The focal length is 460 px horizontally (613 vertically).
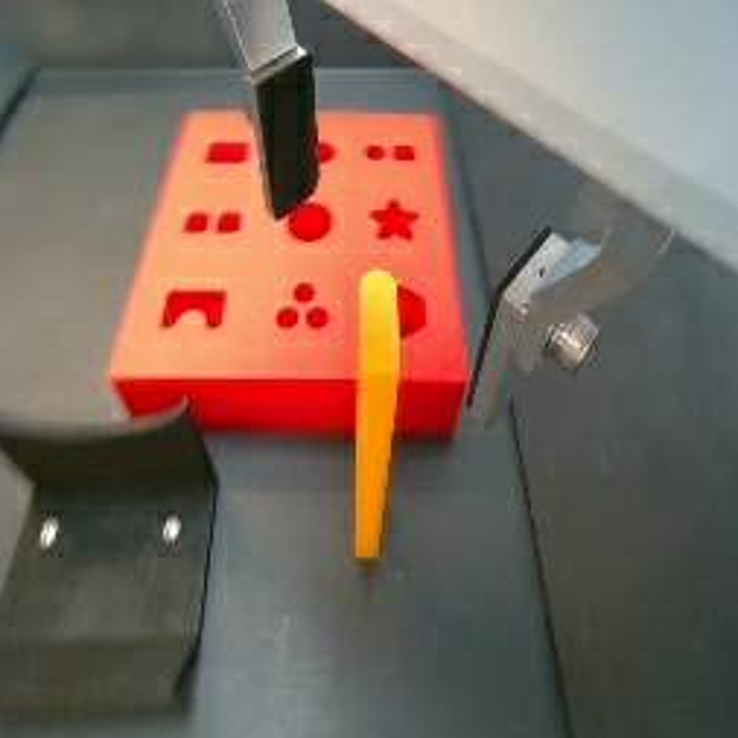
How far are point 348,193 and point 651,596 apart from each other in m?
0.29

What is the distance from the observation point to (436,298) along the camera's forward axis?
0.32m

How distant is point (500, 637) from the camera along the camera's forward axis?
270 mm

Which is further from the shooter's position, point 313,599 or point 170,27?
point 170,27

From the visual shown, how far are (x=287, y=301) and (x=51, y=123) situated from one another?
378mm

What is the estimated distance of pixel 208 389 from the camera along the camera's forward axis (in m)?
0.29

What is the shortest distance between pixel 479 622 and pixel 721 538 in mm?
127

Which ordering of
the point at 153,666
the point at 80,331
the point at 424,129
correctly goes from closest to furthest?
1. the point at 153,666
2. the point at 80,331
3. the point at 424,129

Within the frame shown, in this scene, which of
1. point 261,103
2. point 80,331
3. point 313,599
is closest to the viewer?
point 261,103

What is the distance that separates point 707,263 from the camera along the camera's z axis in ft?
0.86

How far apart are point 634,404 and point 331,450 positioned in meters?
0.19

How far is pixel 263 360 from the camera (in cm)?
29.2

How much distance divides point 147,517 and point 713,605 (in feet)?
1.02

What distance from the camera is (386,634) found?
0.27 m

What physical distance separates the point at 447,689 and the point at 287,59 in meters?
0.25

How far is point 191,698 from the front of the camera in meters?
0.25

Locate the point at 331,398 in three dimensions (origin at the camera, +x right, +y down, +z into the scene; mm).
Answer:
(-25, 14, 301)

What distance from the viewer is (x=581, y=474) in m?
0.28

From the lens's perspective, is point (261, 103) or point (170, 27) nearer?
point (261, 103)

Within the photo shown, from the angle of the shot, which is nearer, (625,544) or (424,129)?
(625,544)

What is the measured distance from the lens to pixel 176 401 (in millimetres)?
299

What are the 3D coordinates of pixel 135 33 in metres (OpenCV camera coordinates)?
(-0.271, -0.292, 0.518)

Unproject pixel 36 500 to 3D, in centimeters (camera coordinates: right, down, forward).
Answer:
(-21.6, 6.4, 28.8)
